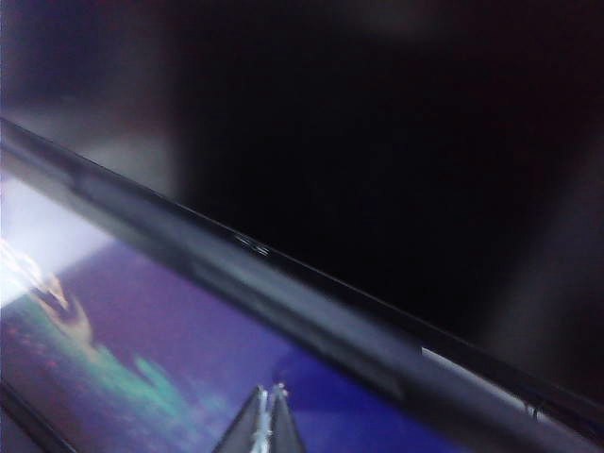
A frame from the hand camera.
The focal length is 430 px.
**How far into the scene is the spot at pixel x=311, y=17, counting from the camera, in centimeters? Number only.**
18.9

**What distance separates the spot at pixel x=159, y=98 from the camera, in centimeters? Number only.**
26.5

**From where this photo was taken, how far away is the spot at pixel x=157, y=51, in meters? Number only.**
0.247

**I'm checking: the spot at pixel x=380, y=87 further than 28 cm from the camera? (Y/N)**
N

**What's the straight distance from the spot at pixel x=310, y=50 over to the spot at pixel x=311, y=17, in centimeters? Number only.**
1.4

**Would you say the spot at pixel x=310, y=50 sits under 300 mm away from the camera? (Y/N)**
Y

